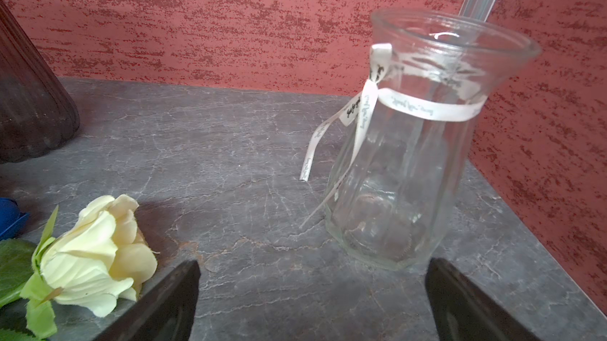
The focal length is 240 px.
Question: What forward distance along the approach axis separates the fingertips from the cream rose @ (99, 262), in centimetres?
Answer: 3.5 centimetres

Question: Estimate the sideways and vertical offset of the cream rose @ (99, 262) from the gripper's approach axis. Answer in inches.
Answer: left: 5.0 inches / down: 1.6 inches

